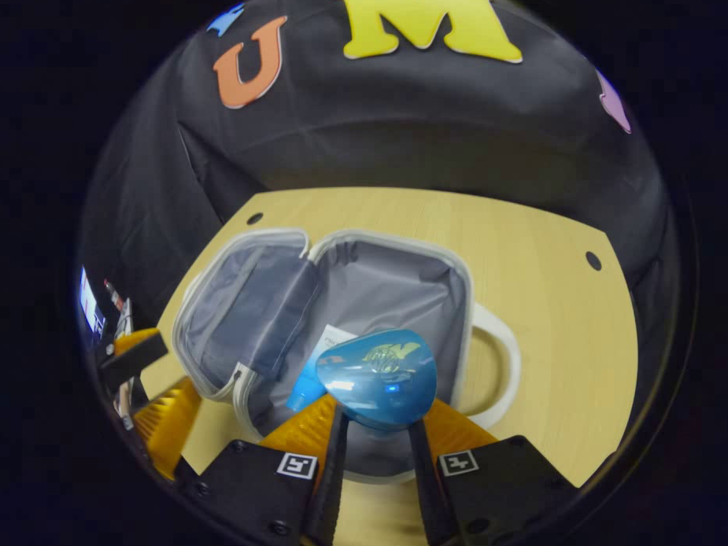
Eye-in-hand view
From where the picture was taken, the pale wood-grain bench at [540, 306] is about 322 mm away.
Measured from the camera, the farther of pixel [280, 111] and the bottle at [378, 377] is pixel [280, 111].
As the crow flies, the bottle at [378, 377] to the pale wood-grain bench at [540, 306] is 338 mm.
Pixel [414, 341] has a depth from the camera of 117 mm.
The straight-line distance between pixel [417, 356] and pixel [427, 161] is 601 mm.
The distance between the camera and pixel [556, 230] comes out to 414 mm.
Of pixel [427, 161] and pixel [519, 140], the one in front from the camera's view is pixel [519, 140].
